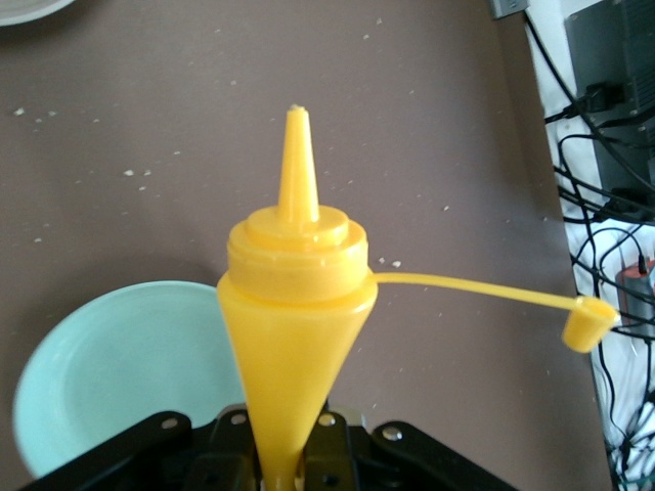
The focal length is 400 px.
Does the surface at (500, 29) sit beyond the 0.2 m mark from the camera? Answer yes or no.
Yes.
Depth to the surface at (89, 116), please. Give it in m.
0.283 m.
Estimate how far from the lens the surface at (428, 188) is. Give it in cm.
39.3 cm.
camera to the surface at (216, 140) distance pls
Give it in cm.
31.6 cm.
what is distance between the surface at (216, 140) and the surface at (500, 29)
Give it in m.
0.304 m.
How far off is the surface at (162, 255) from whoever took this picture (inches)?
12.4 in.
